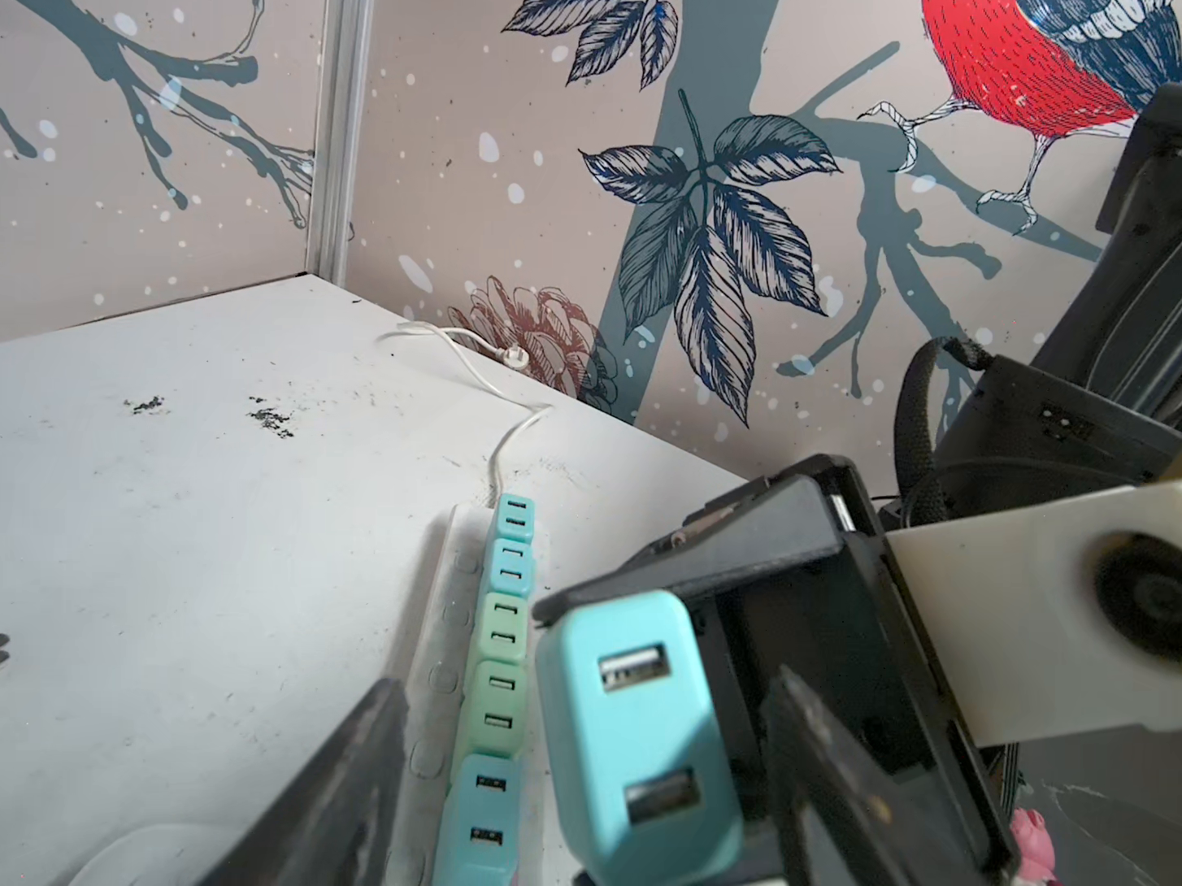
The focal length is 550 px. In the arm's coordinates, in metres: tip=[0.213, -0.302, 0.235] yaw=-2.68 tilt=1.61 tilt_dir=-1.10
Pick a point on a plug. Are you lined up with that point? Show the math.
Plug: pixel (640, 738)
Going straight down, the gripper lands at: (579, 703)
Offset right in the picture ≈ 0.010 m
Offset up in the picture ≈ -0.005 m
Picture right, in the arm's axes = (cos(yaw), sin(yaw)) = (cos(-2.68), sin(-2.68)) = (-0.895, -0.445)
Picture up, in the arm's axes = (-sin(yaw), cos(yaw)) = (0.445, -0.895)
Move = offset right · picture right + offset up · picture up = 0.010 · (-0.895, -0.445) + (-0.005) · (0.445, -0.895) = (-0.011, 0.000) m
Target = tip + move = (0.213, -0.302) + (-0.011, 0.000) = (0.202, -0.302) m
Length of the move = √((-0.011)² + 0.000²) = 0.011 m
Lined up (within 0.02 m)? 0.011 < 0.02, so yes
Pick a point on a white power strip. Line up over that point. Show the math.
White power strip: pixel (449, 587)
Going straight down, the gripper lands at: (579, 703)
Offset right in the picture ≈ -0.036 m
Offset up in the picture ≈ 0.213 m
Picture right, in the arm's axes = (cos(yaw), sin(yaw)) = (cos(-2.68), sin(-2.68)) = (-0.895, -0.445)
Picture up, in the arm's axes = (-sin(yaw), cos(yaw)) = (0.445, -0.895)
Move = offset right · picture right + offset up · picture up = -0.036 · (-0.895, -0.445) + 0.213 · (0.445, -0.895) = (0.127, -0.175) m
Target = tip + move = (0.213, -0.302) + (0.127, -0.175) = (0.340, -0.477) m
Length of the move = √(0.127² + (-0.175)²) = 0.216 m
Lined up before moving (within 0.02 m)? 0.216 ≥ 0.02, so no
